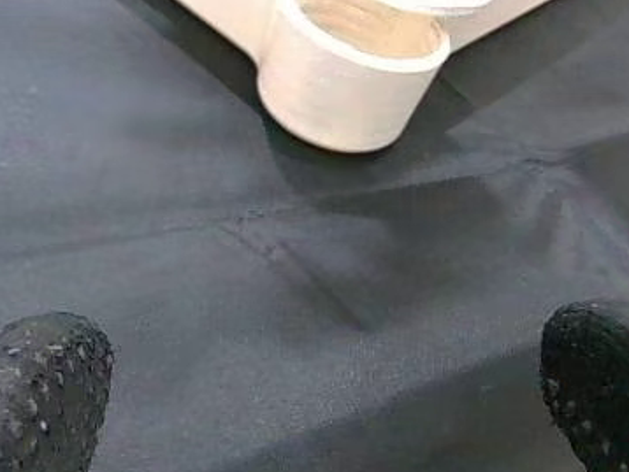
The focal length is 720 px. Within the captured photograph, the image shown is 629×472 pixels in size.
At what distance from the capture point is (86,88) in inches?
8.48

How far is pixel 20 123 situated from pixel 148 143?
1.41 inches

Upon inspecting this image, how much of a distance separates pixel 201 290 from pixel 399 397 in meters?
0.06

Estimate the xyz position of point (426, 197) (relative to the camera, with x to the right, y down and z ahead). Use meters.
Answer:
(0.035, -0.012, 0.227)

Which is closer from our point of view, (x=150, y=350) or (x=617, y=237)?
(x=150, y=350)

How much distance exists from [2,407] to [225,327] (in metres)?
0.10

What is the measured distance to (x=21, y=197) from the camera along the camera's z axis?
0.585 ft

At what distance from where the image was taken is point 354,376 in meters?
0.17

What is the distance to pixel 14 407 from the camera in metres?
0.07

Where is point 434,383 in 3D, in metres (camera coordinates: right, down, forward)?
(0.030, 0.037, 0.177)

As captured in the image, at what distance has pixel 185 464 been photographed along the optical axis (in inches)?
5.62

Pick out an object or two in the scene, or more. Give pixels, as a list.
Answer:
- socket (350, 64)

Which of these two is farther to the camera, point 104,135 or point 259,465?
point 104,135

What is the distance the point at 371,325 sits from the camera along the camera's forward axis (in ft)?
0.60

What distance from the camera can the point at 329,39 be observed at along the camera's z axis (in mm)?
197

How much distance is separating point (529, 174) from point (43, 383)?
0.21m

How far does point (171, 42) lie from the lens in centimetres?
24.0

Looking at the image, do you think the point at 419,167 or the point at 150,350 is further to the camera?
the point at 419,167
